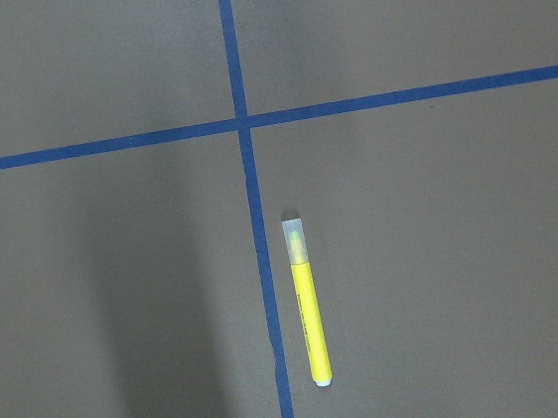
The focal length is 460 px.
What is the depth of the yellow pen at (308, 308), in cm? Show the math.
Real size ≈ 13.3 cm
Edge pixels: (291, 219), (323, 385)
Size in pixels = √((323 - 291)² + (385 - 219)²) = 169 px
Depth = focal length · real size / size in pixels = 460 · 13.3 / 169 = 36.2 cm
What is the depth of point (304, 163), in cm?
37.5
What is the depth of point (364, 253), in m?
0.372
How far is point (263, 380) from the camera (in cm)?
37.6
